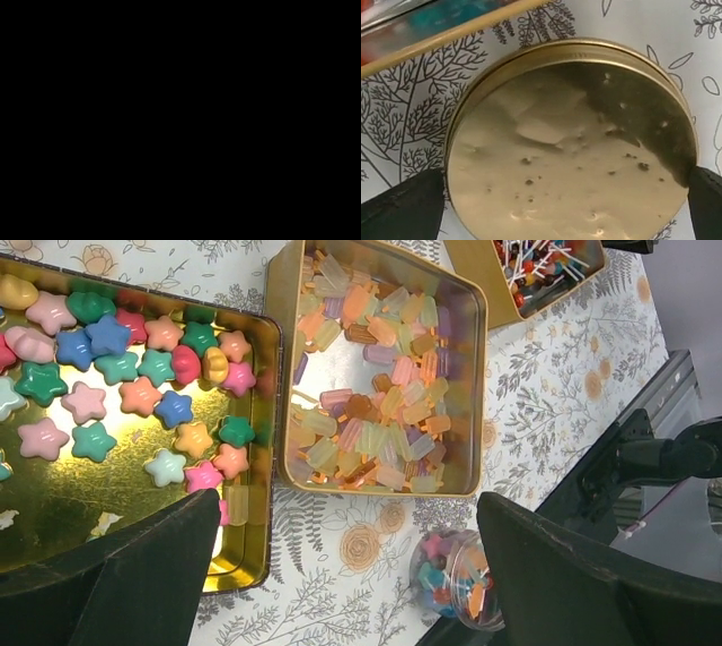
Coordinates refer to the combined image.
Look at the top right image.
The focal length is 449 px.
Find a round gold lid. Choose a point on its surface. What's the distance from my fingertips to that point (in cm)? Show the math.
Where the fingertips would meet: at (565, 178), depth ≈ 14.9 cm
Round gold lid: at (569, 150), depth ≈ 13.8 cm
Ahead = object depth − fingertip depth = 13.8 − 14.9 = -1.1 cm
Right of the fingertips ≈ 0.1 cm
Down from the fingertips ≈ -1.0 cm
Total distance = √(ahead² + right² + down²) = √((-1.1)² + 0.1² + (-1.0)²) = 1.5 cm
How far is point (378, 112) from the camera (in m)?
0.139
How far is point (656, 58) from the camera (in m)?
0.141
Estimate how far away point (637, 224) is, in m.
0.157
